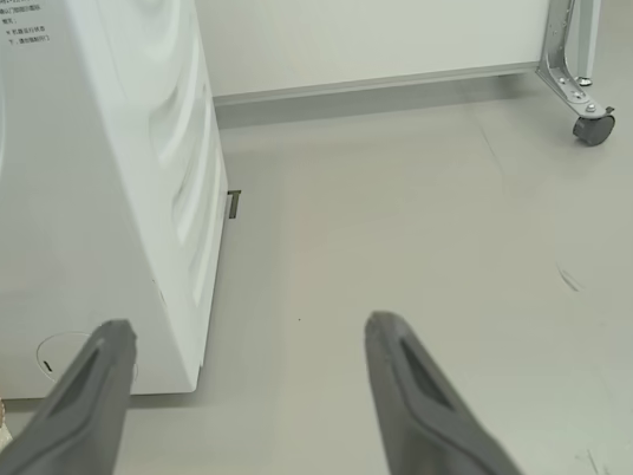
Say which is more distant from the camera: the spot at x=618, y=259 or the spot at x=73, y=260. -> The spot at x=618, y=259
Order the spot at x=565, y=10 and the spot at x=147, y=99 by distance to the camera: which is closest? -> The spot at x=147, y=99
please estimate depth for the spot at x=628, y=96 -> Approx. 114.2 cm
Where along the depth axis is the spot at x=463, y=108, counting from the camera? -> Approx. 116.5 cm
Depth of the spot at x=152, y=18 from the viewer? -> Approx. 56.6 cm
How much distance lies between the spot at x=152, y=18 and the spot at x=618, y=259, point to point? -> Approx. 64.7 cm
